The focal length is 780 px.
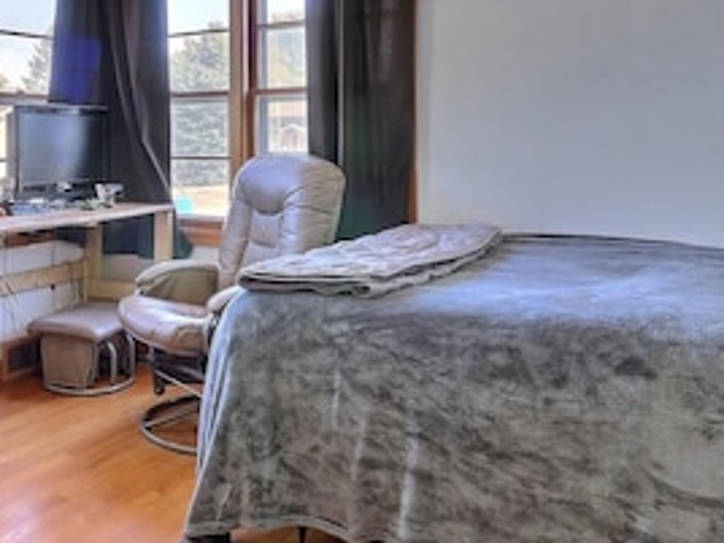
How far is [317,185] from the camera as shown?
3257 millimetres

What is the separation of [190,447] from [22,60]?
215cm

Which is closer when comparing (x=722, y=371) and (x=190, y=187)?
(x=722, y=371)

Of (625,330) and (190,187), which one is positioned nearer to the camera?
(625,330)

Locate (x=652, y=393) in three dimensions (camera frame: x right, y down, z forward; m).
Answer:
(0.57, 0.23, 1.84)

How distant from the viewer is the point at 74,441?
2.99m

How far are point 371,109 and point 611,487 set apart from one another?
1.95 m

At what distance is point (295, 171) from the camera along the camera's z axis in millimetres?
3279

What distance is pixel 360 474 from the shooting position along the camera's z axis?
208cm

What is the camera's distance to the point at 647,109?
3.11 metres

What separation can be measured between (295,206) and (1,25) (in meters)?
1.82

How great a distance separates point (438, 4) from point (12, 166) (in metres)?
2.01

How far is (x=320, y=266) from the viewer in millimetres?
2213

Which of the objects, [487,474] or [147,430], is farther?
[147,430]

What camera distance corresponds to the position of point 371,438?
6.77 ft

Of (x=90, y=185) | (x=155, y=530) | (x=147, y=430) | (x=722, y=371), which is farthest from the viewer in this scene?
(x=90, y=185)

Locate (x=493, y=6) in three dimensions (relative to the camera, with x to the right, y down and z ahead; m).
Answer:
(0.51, -1.08, 3.26)

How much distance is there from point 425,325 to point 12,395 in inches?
90.7

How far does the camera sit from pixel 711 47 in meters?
3.00

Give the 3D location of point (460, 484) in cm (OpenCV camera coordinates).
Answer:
(20, 48, 200)

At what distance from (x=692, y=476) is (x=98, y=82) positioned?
3.23 meters

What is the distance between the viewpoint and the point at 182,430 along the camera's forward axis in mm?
3204

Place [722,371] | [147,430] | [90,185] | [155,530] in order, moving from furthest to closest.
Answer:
[90,185]
[147,430]
[155,530]
[722,371]
